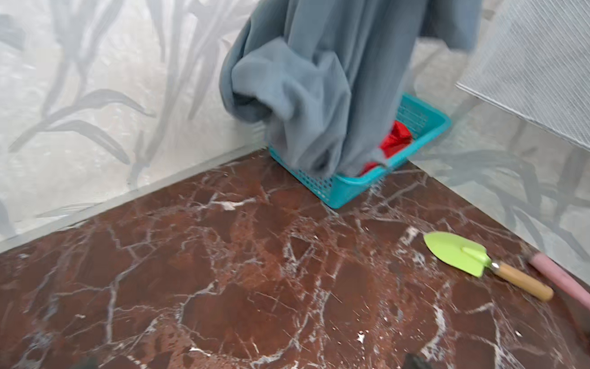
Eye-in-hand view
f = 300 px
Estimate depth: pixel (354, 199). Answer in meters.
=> Estimated at 0.627 meters.
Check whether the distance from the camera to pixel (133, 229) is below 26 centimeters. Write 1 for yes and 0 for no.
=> 0
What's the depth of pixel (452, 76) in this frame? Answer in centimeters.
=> Around 70.8 centimeters.
